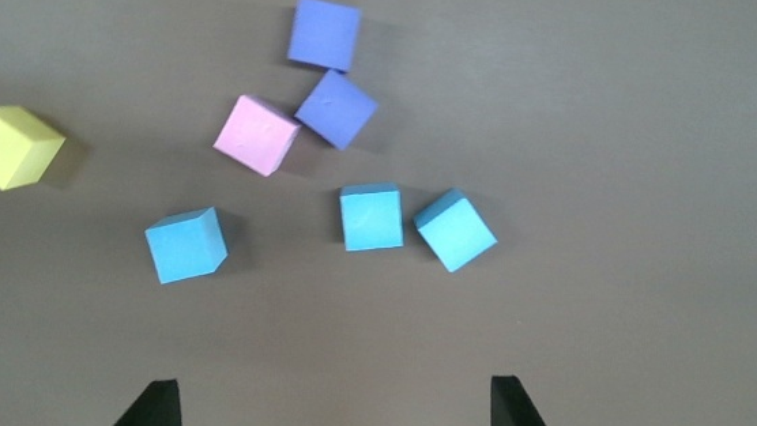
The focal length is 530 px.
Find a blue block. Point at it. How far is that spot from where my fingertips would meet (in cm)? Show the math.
Where the fingertips would meet: pixel (336, 387), depth ~ 16.4 cm
Blue block: pixel (187, 244), depth ~ 55.0 cm
Forward = object depth - fingertip depth = 55.0 - 16.4 = 38.6 cm
Right of the fingertips ~ -18.1 cm
Down from the fingertips ~ -0.9 cm
Distance = sqrt(forward**2 + right**2 + down**2) = sqrt(38.6**2 + (-18.1)**2 + (-0.9)**2) = 42.6 cm
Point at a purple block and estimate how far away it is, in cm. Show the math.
Position in the image: (335, 110)
Edges: (312, 91), (361, 127)
Size in pixels = sqrt((361 - 312)**2 + (127 - 91)**2) = 61 px
Real size ~ 6.1 cm
Distance = focal length * real size / size in pixels = 530 * 6.1 / 61 = 53.0 cm
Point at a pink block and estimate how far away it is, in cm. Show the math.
Position in the image: (256, 135)
Edges: (227, 119), (287, 152)
Size in pixels = sqrt((287 - 227)**2 + (152 - 119)**2) = 68 px
Real size ~ 6.8 cm
Distance = focal length * real size / size in pixels = 530 * 6.8 / 68 = 53.0 cm
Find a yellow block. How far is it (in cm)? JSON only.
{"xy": [8, 146], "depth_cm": 52.9}
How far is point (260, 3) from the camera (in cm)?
56.5
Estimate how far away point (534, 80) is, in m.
0.580
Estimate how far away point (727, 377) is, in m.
0.648
